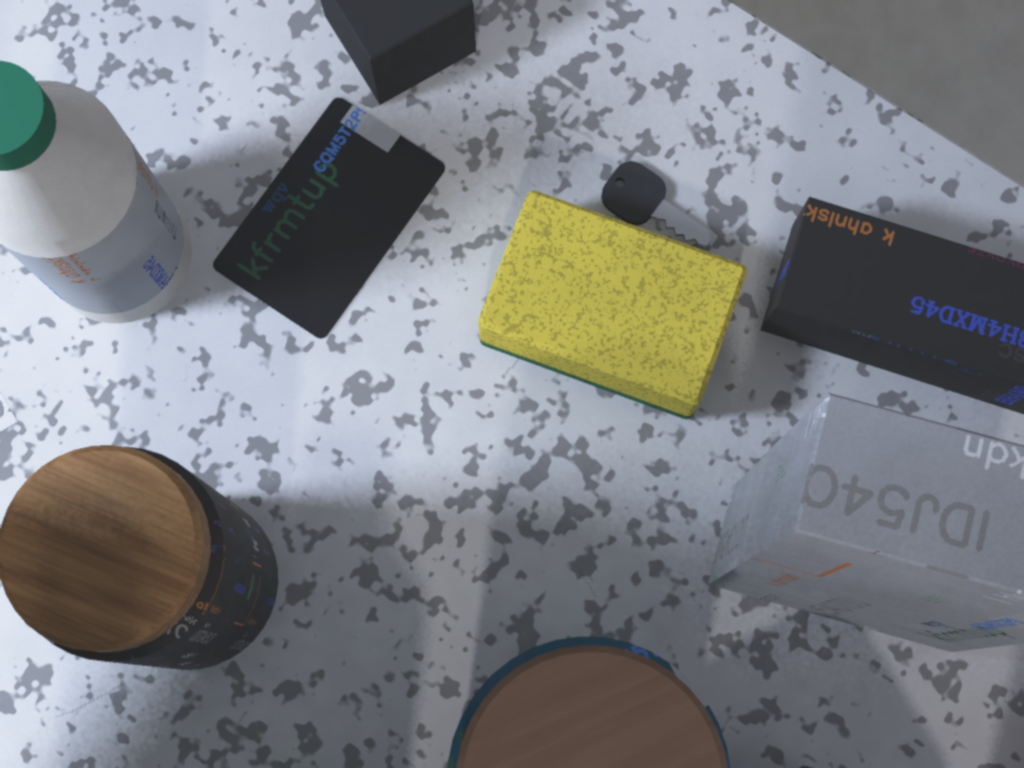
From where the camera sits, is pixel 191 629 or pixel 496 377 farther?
pixel 496 377

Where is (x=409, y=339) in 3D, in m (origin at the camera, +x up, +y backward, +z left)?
(0.017, -0.585, 0.040)

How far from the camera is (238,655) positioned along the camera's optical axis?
0.560 meters

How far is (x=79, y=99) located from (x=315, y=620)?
20.6cm

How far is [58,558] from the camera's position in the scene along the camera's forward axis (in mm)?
433

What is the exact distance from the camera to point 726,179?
23.55 inches

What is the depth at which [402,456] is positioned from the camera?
0.575m

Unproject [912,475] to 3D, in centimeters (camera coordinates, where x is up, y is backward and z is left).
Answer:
(-2.4, -39.4, -10.4)

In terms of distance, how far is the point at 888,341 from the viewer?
1.798 ft

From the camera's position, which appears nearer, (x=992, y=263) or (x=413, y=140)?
(x=992, y=263)

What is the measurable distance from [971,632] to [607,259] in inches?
7.20

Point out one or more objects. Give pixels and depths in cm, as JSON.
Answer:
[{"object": "box", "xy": [883, 527], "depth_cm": 39.1}, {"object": "sponge", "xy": [610, 304], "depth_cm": 55.4}]

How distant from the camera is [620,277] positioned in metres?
0.556

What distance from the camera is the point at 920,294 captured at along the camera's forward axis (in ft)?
1.809

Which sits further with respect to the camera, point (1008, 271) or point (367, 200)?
point (367, 200)

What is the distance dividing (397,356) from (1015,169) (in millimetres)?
1093

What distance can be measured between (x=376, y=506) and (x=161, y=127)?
0.575ft

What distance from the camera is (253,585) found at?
0.509m
